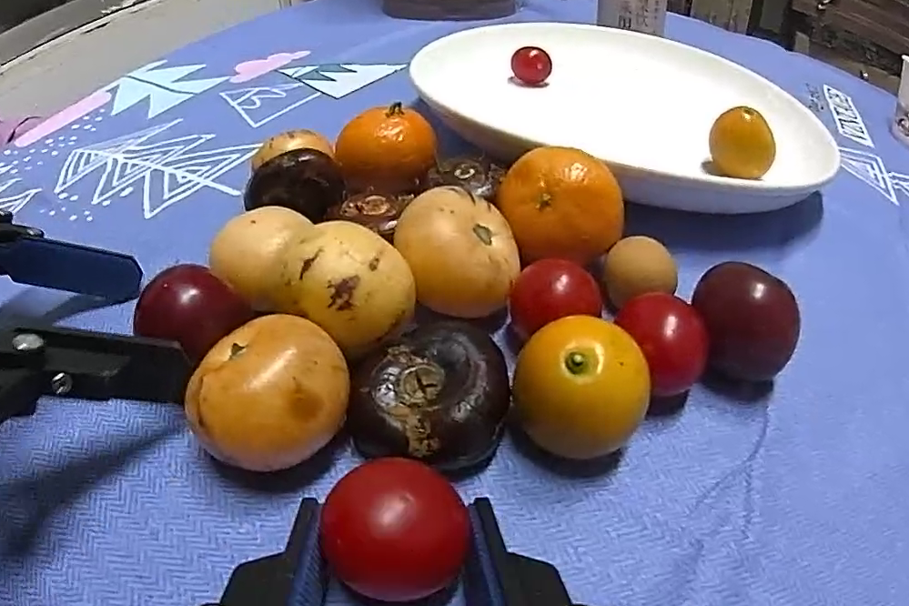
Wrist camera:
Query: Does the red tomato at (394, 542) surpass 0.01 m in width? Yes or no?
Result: yes
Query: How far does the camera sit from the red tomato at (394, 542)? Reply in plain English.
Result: 0.10 m.
